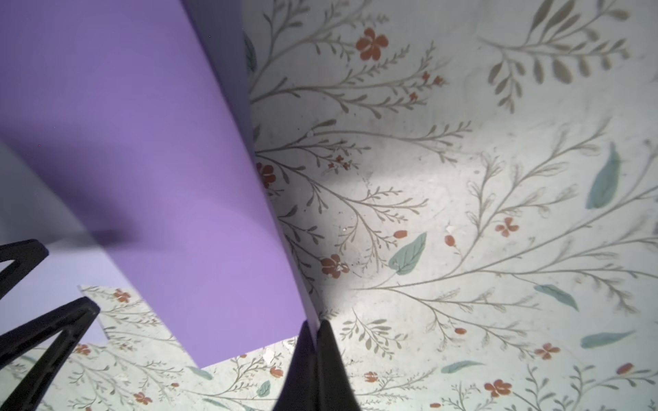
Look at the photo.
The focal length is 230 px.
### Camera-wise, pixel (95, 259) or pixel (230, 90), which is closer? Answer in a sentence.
Between pixel (95, 259) and pixel (230, 90), the one more in the foreground is pixel (230, 90).

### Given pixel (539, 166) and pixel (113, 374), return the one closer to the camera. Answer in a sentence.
From the camera's viewpoint, the closer of pixel (539, 166) and pixel (113, 374) is pixel (539, 166).

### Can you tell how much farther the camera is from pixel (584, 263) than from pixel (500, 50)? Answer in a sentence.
The distance from the camera to pixel (584, 263) exceeds that to pixel (500, 50) by 3.0cm.

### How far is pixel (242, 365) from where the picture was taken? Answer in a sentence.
The distance between the lens and pixel (242, 365) is 20.5cm.

